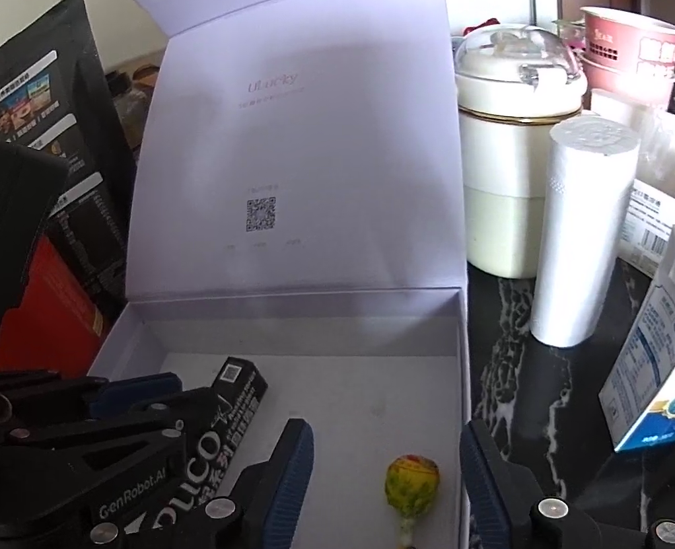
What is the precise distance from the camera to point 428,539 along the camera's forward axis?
0.154m

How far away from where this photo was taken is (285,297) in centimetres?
22.5

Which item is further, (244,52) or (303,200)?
(244,52)

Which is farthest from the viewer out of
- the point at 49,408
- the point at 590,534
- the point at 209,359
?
the point at 209,359

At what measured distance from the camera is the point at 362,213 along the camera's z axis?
0.212 meters

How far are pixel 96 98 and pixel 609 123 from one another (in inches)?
12.30

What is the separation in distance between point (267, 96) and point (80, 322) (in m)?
0.184

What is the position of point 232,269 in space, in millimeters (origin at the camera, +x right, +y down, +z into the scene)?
(-62, -4, 233)

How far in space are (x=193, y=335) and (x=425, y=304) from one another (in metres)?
0.158

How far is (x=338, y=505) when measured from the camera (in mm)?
178

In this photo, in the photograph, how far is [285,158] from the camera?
0.753ft

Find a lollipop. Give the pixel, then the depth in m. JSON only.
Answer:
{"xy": [410, 489], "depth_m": 0.156}

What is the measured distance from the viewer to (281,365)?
0.254 meters

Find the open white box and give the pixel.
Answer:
[458, 374]

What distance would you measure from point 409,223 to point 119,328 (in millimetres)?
199

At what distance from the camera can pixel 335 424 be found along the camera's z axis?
21.4cm

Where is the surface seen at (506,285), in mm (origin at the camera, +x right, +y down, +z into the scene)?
(118, 6, 266)

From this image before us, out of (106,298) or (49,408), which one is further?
(106,298)

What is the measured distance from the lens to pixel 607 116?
0.797 ft
